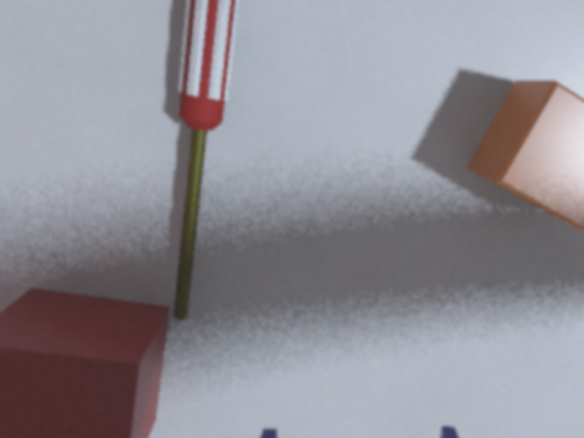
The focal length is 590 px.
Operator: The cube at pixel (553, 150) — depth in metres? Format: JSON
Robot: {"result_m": 0.162}
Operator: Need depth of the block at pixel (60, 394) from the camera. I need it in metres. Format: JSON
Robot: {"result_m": 0.166}
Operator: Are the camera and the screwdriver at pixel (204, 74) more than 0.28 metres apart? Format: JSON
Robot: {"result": false}
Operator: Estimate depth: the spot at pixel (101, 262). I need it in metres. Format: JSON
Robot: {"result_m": 0.203}
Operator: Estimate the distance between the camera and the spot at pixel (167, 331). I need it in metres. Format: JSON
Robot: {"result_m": 0.209}
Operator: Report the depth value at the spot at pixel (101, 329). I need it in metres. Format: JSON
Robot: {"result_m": 0.181}
